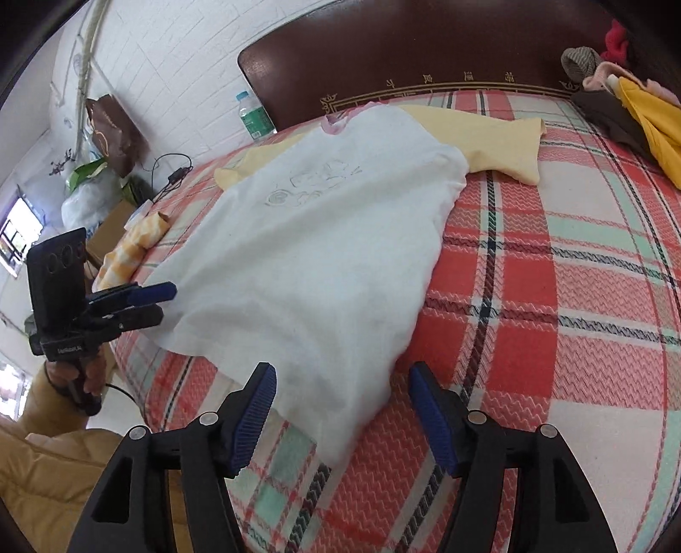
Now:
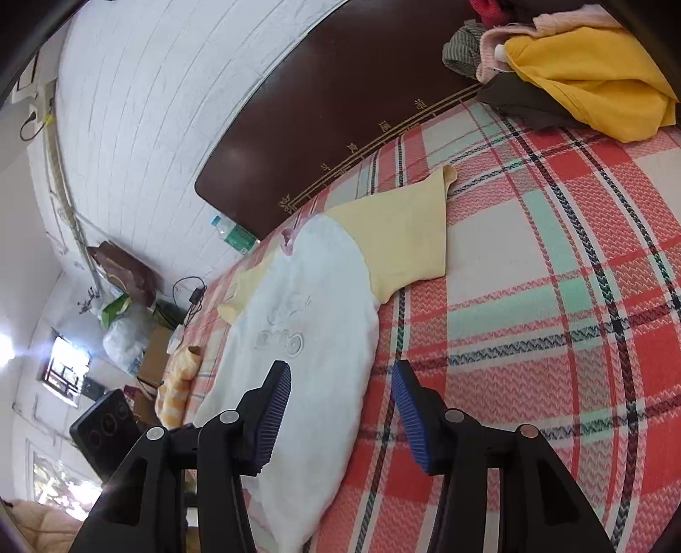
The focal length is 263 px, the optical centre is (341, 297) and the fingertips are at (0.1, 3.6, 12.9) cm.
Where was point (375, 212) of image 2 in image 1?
[457, 121]
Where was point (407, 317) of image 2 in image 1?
[499, 206]
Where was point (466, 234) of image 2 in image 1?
[555, 170]
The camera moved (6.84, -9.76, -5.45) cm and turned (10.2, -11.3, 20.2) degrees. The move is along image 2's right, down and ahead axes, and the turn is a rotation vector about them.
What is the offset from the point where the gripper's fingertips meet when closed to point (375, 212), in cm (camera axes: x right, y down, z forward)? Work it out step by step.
In image 1: (457, 121)
Lens distortion: too large to triangulate
Depth: about 27.7 cm
Right of the camera: about 3.7 cm
Down from the camera: about -9.3 cm
Offset = (right, down, depth) - fingertips = (3.7, -9.3, 27.7) - (0.1, 3.6, 12.9) = (3.6, -12.9, 14.8) cm
Between the fingers? no
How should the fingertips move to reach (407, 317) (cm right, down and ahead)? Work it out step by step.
In image 1: (499, 206)
Lens distortion: too large to triangulate
Depth: about 20.5 cm
Right of the camera: about 5.3 cm
Down from the camera: about 1.6 cm
Offset = (right, down, depth) - fingertips = (5.3, 1.6, 20.5) - (0.1, 3.6, 12.9) = (5.2, -2.0, 7.6) cm
Between the fingers? no
